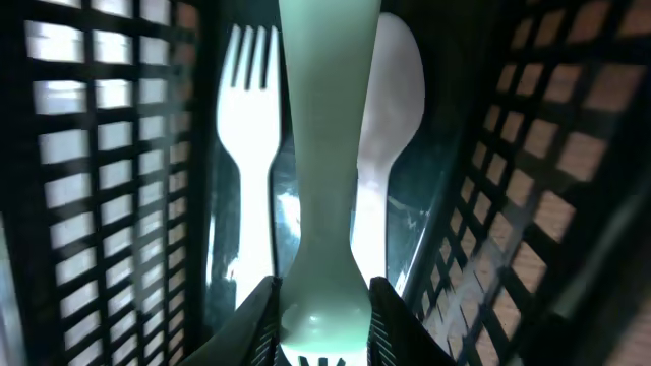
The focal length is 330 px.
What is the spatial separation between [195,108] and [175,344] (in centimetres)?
11.1

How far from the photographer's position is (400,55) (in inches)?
4.57

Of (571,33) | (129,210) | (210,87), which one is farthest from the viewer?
(210,87)

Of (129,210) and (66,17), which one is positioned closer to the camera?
(66,17)

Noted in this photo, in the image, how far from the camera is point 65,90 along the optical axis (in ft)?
0.264

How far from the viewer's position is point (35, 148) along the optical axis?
0.076 meters

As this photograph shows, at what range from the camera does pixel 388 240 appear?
0.142 metres

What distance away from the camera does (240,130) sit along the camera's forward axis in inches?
5.19

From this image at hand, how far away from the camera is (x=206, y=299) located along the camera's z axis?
0.555 ft

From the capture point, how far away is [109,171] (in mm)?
98

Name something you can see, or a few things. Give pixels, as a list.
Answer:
- pale utensil [317, 153]

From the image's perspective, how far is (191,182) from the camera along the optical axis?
140mm

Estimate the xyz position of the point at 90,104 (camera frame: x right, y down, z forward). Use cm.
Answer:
(-6.2, -2.1, 8.7)

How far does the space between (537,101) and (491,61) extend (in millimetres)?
34

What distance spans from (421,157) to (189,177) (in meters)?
0.095

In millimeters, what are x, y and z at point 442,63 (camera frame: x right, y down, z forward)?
(43, -42, 118)

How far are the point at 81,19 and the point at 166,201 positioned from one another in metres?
0.067
